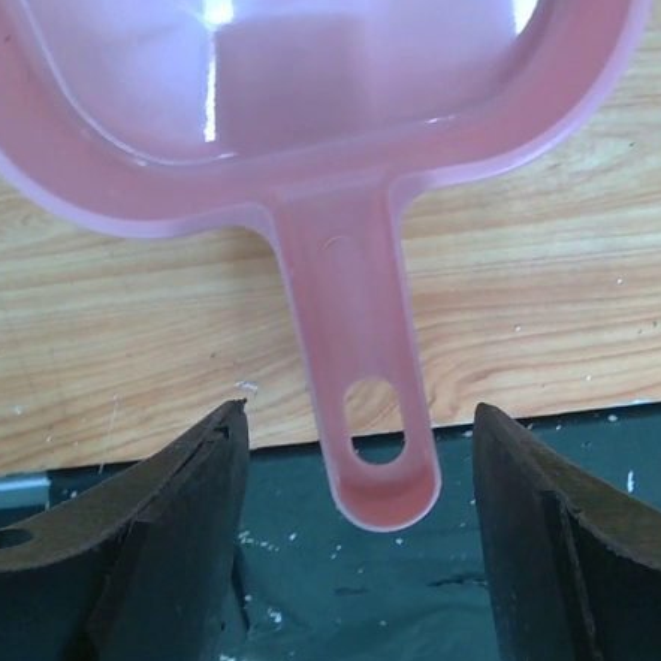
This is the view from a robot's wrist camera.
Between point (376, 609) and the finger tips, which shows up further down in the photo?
Point (376, 609) is further down in the photo.
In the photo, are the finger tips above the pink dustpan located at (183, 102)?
No.
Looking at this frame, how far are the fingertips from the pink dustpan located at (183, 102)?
Looks like 8.5 centimeters.
